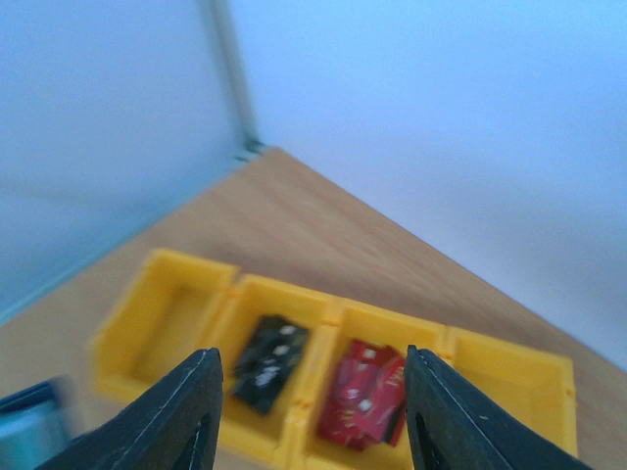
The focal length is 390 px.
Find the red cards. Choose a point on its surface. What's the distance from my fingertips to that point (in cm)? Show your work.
Where the fingertips would meet: at (313, 368), depth: about 9.5 cm
Red cards: at (367, 392), depth: about 42.8 cm
Forward = object depth - fingertip depth = 42.8 - 9.5 = 33.3 cm
Right of the fingertips: about 6.3 cm
Down from the fingertips: about 14.5 cm
Distance = sqrt(forward^2 + right^2 + down^2) = sqrt(33.3^2 + 6.3^2 + 14.5^2) = 36.9 cm
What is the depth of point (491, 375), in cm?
43.2
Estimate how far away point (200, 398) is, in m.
0.08
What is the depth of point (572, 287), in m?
0.43
